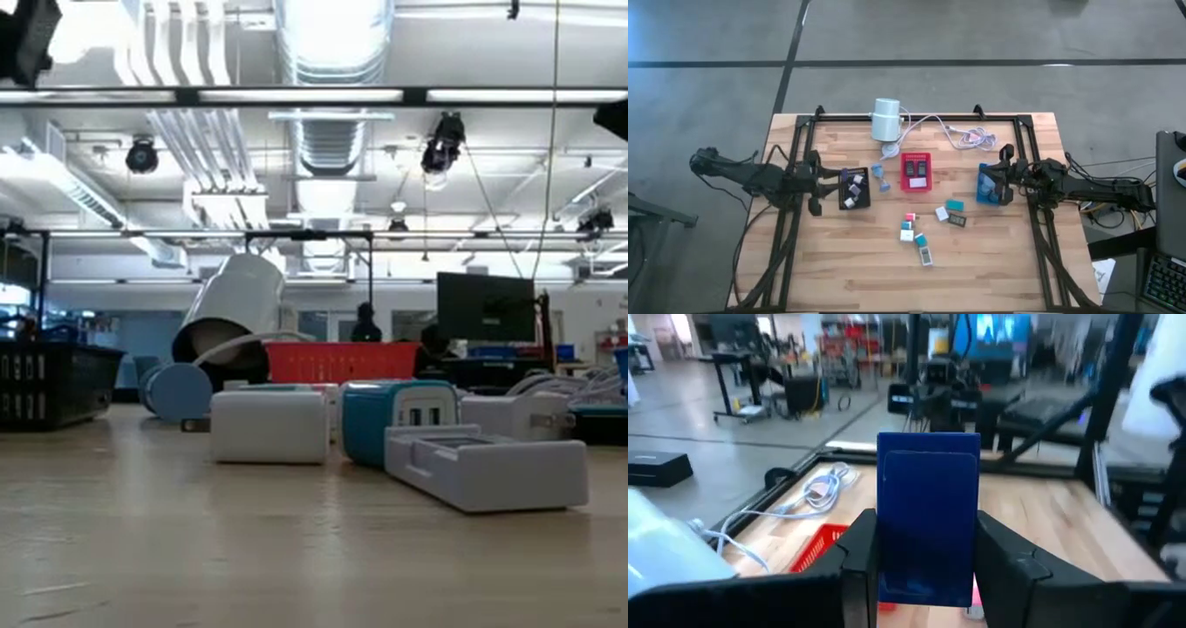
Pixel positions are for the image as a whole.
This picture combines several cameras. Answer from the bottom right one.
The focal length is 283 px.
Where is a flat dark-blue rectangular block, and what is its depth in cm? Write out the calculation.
Position in the image: (928, 519)
Opposite edges: (925, 605), (928, 433)
Span in pixels = √((928 − 925)² + (605 − 433)²) = 172 px
Physical span ≈ 6.0 cm
Distance from the camera = focal length × physical span ÷ span in pixels = 283 × 6.0 ÷ 172 = 9.9 cm
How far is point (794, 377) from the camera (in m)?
4.179
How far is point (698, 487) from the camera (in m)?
2.363
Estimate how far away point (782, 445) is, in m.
3.272
